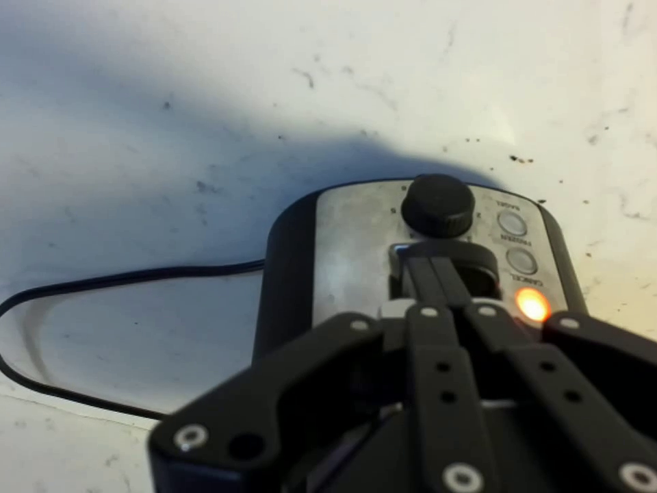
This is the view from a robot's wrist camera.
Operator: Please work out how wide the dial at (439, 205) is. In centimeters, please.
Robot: 3 cm
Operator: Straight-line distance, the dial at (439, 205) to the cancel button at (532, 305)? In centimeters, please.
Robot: 5 cm
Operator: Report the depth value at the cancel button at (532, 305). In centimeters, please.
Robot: 18 cm
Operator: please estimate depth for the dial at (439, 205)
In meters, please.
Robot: 0.19 m
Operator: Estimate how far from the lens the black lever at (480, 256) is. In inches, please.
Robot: 7 in
